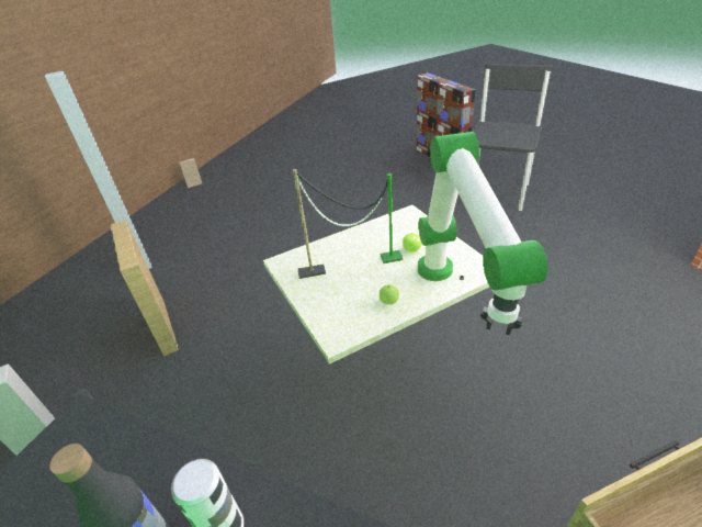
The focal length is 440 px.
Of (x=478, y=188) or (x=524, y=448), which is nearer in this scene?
(x=478, y=188)

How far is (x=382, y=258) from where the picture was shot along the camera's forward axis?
1.694m

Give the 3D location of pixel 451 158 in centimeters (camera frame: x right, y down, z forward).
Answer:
(26.9, -28.1, 118.4)

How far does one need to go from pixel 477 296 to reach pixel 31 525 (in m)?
2.172

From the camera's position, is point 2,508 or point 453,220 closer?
point 2,508

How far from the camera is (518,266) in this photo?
3.138ft

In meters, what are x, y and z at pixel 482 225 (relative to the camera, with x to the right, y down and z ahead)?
(0.313, -0.090, 1.055)

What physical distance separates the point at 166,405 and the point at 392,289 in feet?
4.178

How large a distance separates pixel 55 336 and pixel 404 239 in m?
2.055

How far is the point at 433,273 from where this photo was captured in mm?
1568

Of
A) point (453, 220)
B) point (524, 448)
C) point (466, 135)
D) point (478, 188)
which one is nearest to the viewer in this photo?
point (478, 188)

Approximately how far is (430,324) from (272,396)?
87.6 centimetres

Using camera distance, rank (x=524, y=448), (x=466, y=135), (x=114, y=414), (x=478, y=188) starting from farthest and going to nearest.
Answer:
1. (x=524, y=448)
2. (x=466, y=135)
3. (x=478, y=188)
4. (x=114, y=414)

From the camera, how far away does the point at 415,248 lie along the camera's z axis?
169.4cm

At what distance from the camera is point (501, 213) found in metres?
1.053

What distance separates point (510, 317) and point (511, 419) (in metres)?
1.009

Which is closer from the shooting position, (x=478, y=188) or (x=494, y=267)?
(x=494, y=267)

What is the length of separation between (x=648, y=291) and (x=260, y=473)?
2.462 m

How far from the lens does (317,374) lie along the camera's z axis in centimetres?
211.2

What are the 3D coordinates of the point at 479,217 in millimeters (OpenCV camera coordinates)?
(310, -110, 1065)

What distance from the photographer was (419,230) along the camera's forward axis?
5.076 ft

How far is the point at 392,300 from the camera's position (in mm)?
1474

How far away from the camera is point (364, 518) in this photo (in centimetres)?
57.7
